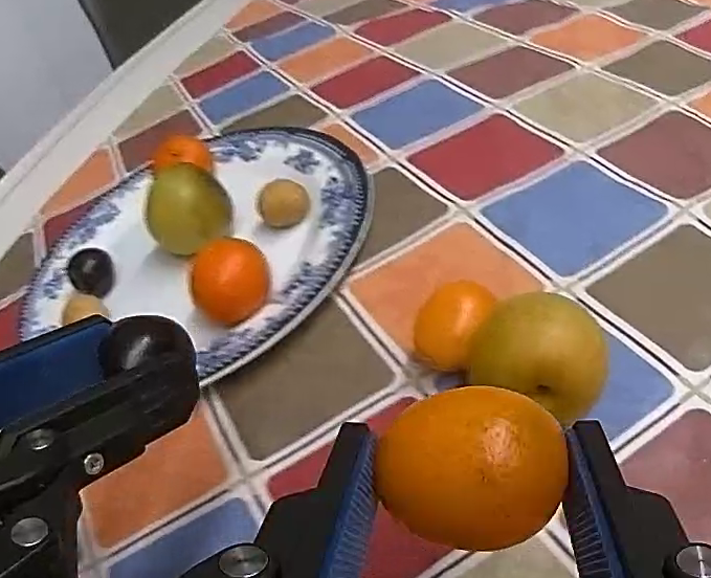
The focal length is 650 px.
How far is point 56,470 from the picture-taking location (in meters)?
0.12

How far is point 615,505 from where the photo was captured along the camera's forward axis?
88 millimetres

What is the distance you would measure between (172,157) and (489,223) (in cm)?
20.0

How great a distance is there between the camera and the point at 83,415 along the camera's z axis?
13.2 cm

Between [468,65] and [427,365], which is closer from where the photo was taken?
[427,365]

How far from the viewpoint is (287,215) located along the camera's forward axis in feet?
1.11

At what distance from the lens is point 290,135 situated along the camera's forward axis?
15.77 inches

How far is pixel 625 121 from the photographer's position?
1.119ft

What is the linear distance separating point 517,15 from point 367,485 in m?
0.48

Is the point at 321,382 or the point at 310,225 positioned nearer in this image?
the point at 321,382

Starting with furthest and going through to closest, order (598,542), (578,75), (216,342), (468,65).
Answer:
(468,65), (578,75), (216,342), (598,542)

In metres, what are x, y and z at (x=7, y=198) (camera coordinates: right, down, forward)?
(-0.314, -0.076, 0.514)

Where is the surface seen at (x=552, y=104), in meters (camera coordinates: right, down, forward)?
(0.119, -0.114, 0.374)

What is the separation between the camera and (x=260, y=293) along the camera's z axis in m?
0.29

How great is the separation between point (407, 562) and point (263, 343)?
0.11m

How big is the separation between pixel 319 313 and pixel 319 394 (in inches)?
1.83

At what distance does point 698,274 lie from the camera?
24.7 centimetres

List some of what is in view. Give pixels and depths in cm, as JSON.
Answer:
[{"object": "plum", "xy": [143, 346], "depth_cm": 16.0}, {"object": "plate", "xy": [346, 218], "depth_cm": 32.2}]
